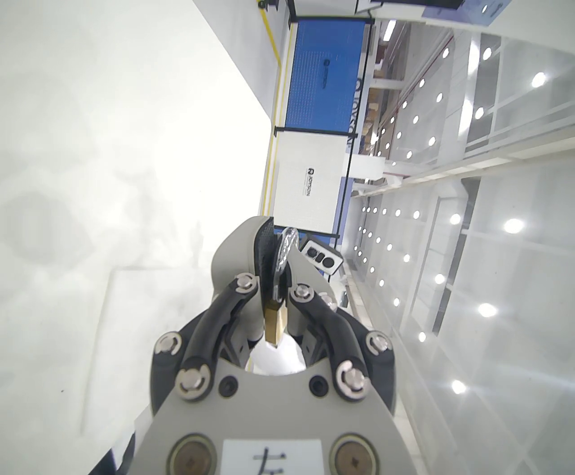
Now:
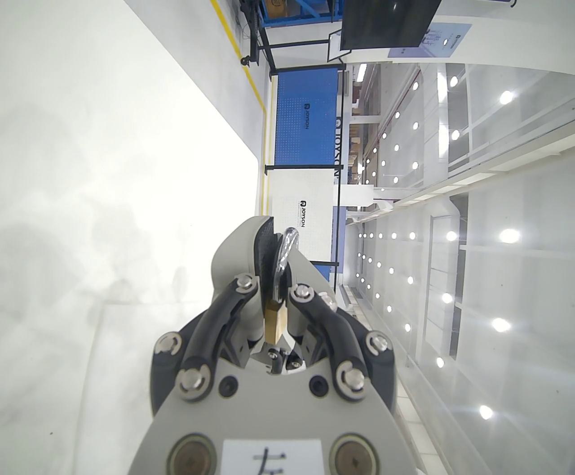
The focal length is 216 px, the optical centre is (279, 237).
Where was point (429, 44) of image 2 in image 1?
[468, 8]
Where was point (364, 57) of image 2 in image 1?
[395, 13]
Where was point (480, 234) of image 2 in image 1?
[484, 220]
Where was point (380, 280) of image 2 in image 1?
[377, 255]
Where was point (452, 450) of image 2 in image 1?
[421, 416]
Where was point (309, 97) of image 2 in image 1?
[330, 52]
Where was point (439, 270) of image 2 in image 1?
[436, 251]
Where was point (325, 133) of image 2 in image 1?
[343, 96]
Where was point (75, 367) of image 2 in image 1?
[85, 330]
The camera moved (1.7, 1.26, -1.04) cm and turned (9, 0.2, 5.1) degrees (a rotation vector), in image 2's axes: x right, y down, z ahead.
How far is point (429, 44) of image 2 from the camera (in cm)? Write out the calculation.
Match in image 1: (468, 8)
Lens distortion: too large to triangulate
Depth by eye ≈ 257.2 cm
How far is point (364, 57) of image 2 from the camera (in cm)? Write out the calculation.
Match in image 1: (395, 13)
Lens distortion: too large to triangulate
Depth by eye ≈ 292.6 cm
